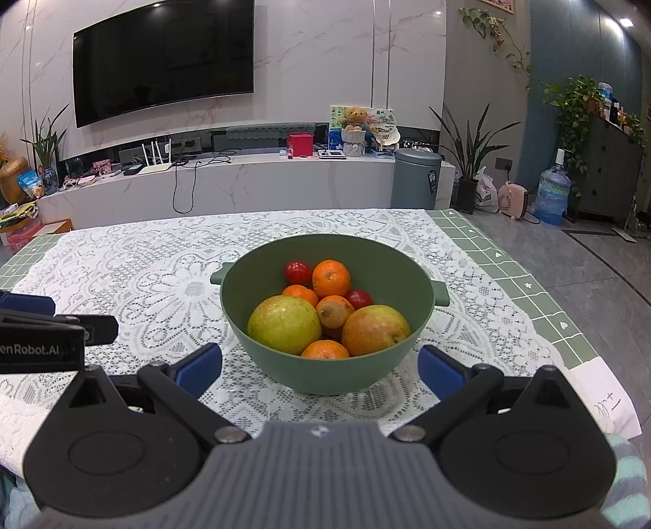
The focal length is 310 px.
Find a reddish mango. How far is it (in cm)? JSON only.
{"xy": [374, 328], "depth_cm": 25.5}
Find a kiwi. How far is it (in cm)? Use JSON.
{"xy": [330, 315], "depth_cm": 28.3}
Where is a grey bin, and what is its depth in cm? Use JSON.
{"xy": [417, 177], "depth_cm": 142.0}
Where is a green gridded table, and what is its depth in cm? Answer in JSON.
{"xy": [525, 285], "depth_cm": 41.0}
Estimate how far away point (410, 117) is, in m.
1.70
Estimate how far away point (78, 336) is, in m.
0.11
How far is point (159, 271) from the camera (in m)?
0.43
